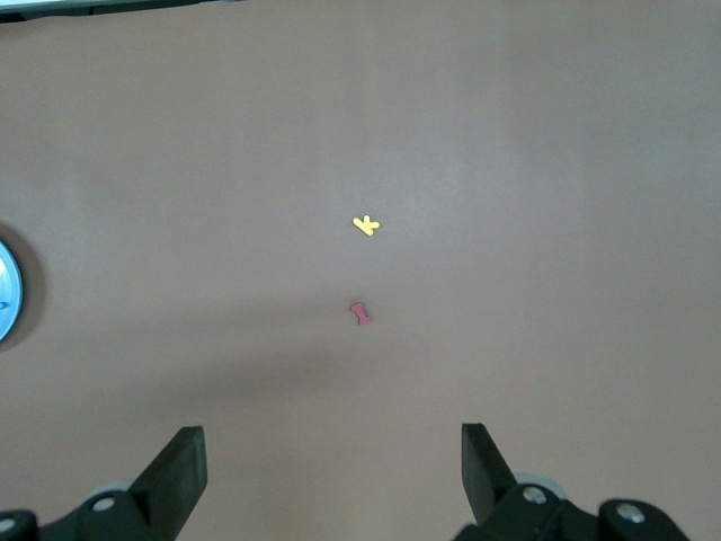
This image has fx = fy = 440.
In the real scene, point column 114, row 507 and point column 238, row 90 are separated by 60.0 centimetres, point to point.
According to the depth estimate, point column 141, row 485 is 11.4 centimetres from the camera.
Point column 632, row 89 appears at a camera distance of 61.8 centimetres.
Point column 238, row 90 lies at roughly 60.4 centimetres from the camera.
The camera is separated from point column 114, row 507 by 10.2 centimetres.
